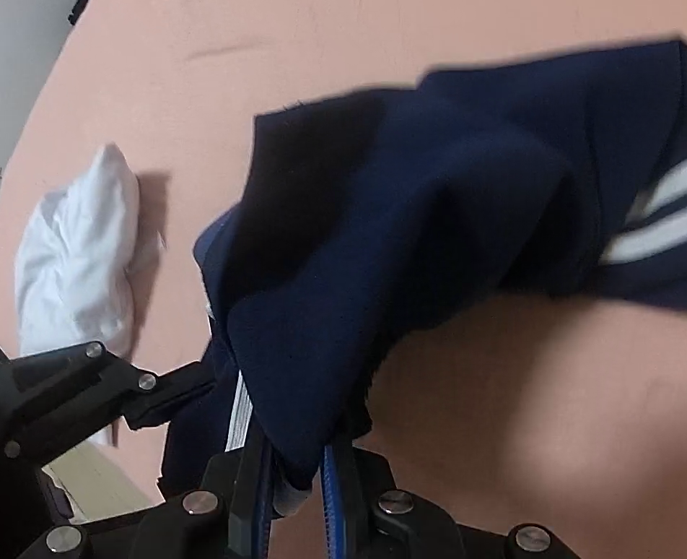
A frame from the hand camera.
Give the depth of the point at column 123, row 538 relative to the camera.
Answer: 64 mm
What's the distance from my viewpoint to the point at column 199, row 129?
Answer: 385 mm
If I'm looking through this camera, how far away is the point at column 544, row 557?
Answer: 62 mm
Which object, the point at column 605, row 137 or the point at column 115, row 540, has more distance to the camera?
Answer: the point at column 605, row 137
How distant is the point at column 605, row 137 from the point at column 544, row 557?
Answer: 203 mm
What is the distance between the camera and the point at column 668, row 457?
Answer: 163 mm
